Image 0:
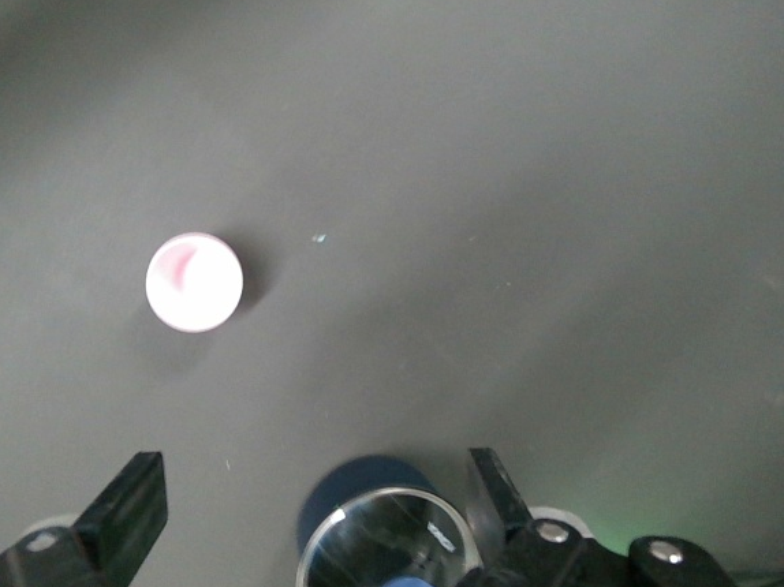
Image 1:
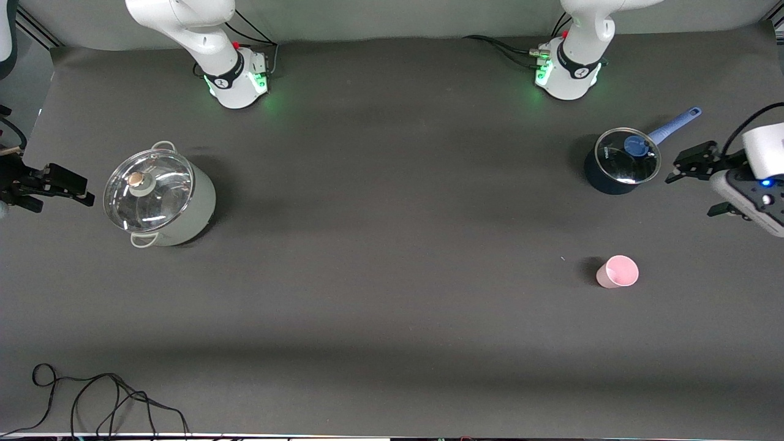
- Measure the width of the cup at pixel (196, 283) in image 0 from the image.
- 0.079 m.
